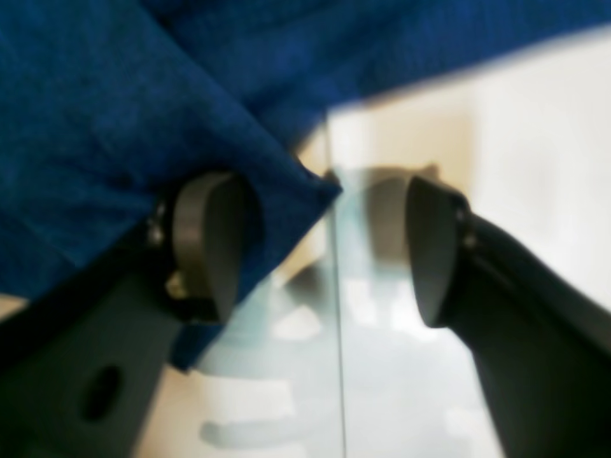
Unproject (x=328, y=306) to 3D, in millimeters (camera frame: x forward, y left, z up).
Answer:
(129, -9, -29)

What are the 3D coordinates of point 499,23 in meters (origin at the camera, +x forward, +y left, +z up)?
(0.091, -0.052, 0.055)

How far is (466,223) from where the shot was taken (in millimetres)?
77

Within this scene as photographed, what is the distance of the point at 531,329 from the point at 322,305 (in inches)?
3.01

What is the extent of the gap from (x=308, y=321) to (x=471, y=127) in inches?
3.43

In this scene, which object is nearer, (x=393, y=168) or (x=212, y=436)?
(x=393, y=168)

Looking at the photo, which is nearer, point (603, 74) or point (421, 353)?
point (603, 74)

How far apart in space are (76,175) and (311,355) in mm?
102

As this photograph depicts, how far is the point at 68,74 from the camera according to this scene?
10.9 cm

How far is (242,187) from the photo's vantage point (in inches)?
4.34

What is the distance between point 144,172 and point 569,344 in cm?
11.0

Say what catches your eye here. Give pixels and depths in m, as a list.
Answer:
- t-shirt (71, 128): 0.114 m

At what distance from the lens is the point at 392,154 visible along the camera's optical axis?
0.108m

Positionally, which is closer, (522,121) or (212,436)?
(522,121)

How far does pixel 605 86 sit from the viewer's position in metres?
0.093

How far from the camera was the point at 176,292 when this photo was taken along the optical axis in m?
0.087

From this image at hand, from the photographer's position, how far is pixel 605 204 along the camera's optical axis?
0.103 meters

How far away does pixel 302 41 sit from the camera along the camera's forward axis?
99mm
